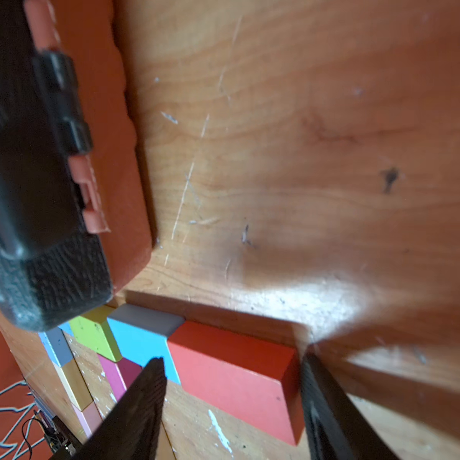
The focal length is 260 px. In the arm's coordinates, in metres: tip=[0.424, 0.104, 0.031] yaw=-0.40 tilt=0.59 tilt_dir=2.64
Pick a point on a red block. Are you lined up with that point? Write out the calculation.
Red block: pixel (238, 371)
Where the gripper would land: (241, 365)
Gap right in the picture ≈ -0.001 m
Gap up in the picture ≈ -0.003 m
Picture right, in the arm's axes = (cos(yaw), sin(yaw)) = (cos(-0.40), sin(-0.40)) = (0.921, -0.389)
Picture up, in the arm's axes = (-sin(yaw), cos(yaw)) = (0.389, 0.921)
Move = gap right * picture right + gap up * picture up = -0.001 * (0.921, -0.389) + (-0.003) * (0.389, 0.921) = (-0.002, -0.002) m
Target = tip + move = (0.424, 0.104) + (-0.002, -0.002) = (0.422, 0.102) m
Length of the move = sqrt((-0.002)^2 + (-0.002)^2) = 0.003 m
Lined up (within 0.02 m)? 0.003 < 0.02, so yes
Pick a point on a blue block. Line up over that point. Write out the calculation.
Blue block: pixel (141, 328)
Where the gripper would land: (241, 365)
Gap right in the picture ≈ -0.062 m
Gap up in the picture ≈ -0.016 m (measured in the arm's xy plane; from this camera angle, the point appears above the landing spot)
Picture right, in the arm's axes = (cos(yaw), sin(yaw)) = (cos(-0.40), sin(-0.40)) = (0.921, -0.389)
Picture up, in the arm's axes = (-sin(yaw), cos(yaw)) = (0.389, 0.921)
Move = gap right * picture right + gap up * picture up = -0.062 * (0.921, -0.389) + (-0.016) * (0.389, 0.921) = (-0.063, 0.009) m
Target = tip + move = (0.424, 0.104) + (-0.063, 0.009) = (0.361, 0.113) m
Length of the move = sqrt((-0.063)^2 + 0.009^2) = 0.064 m
Already lined up (within 0.02 m)? 0.064 >= 0.02, so no
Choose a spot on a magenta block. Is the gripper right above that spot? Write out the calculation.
Magenta block: pixel (123, 371)
Where the gripper would land: (241, 365)
Gap right in the picture ≈ -0.098 m
Gap up in the picture ≈ -0.074 m
Picture right, in the arm's axes = (cos(yaw), sin(yaw)) = (cos(-0.40), sin(-0.40)) = (0.921, -0.389)
Picture up, in the arm's axes = (-sin(yaw), cos(yaw)) = (0.389, 0.921)
Move = gap right * picture right + gap up * picture up = -0.098 * (0.921, -0.389) + (-0.074) * (0.389, 0.921) = (-0.119, -0.030) m
Target = tip + move = (0.424, 0.104) + (-0.119, -0.030) = (0.305, 0.074) m
Length of the move = sqrt((-0.119)^2 + (-0.030)^2) = 0.123 m
Lined up (within 0.02 m)? 0.123 >= 0.02, so no
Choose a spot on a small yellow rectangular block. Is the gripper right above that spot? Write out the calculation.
Small yellow rectangular block: pixel (69, 374)
Where the gripper would land: (241, 365)
Gap right in the picture ≈ -0.237 m
Gap up in the picture ≈ -0.183 m
Picture right, in the arm's axes = (cos(yaw), sin(yaw)) = (cos(-0.40), sin(-0.40)) = (0.921, -0.389)
Picture up, in the arm's axes = (-sin(yaw), cos(yaw)) = (0.389, 0.921)
Move = gap right * picture right + gap up * picture up = -0.237 * (0.921, -0.389) + (-0.183) * (0.389, 0.921) = (-0.289, -0.076) m
Target = tip + move = (0.424, 0.104) + (-0.289, -0.076) = (0.135, 0.028) m
Length of the move = sqrt((-0.289)^2 + (-0.076)^2) = 0.299 m
Lined up (within 0.02 m)? 0.299 >= 0.02, so no
